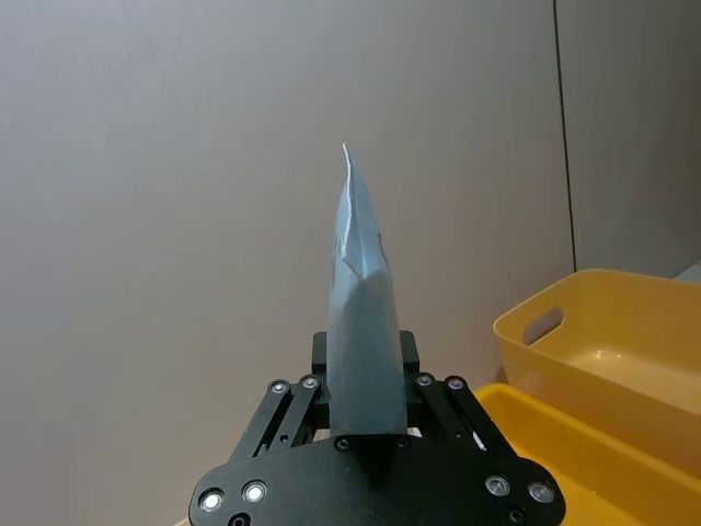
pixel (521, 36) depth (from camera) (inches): 18.3
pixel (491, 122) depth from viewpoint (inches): 18.4
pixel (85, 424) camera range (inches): 12.9
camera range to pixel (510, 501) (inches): 4.6
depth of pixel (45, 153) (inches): 11.2
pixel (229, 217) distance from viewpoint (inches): 13.8
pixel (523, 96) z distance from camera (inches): 19.0
